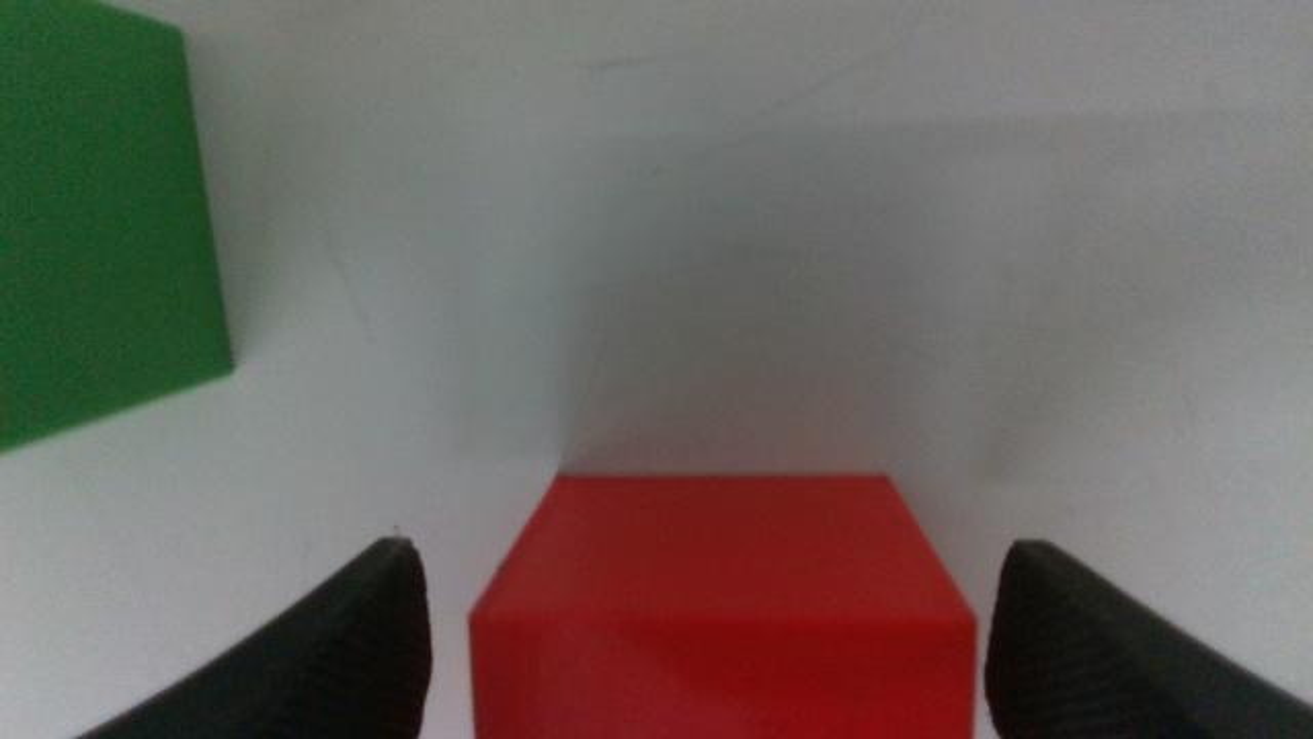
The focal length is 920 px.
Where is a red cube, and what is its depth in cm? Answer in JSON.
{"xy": [708, 606], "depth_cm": 9.2}
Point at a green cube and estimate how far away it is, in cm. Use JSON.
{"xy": [111, 300], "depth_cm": 11.4}
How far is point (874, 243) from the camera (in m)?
0.129
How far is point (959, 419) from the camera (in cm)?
13.2
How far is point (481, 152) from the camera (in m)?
0.131
